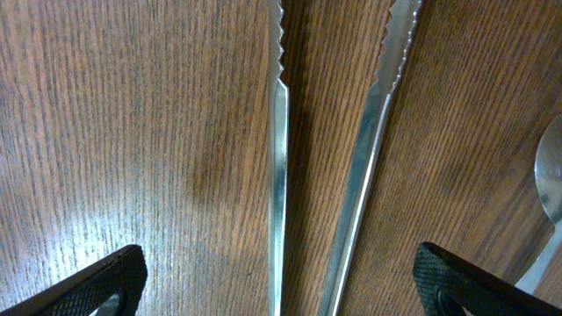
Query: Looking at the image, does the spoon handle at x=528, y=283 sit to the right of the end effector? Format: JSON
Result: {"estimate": true}
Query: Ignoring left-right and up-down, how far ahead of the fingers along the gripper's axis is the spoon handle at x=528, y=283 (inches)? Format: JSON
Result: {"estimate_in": 1.0}
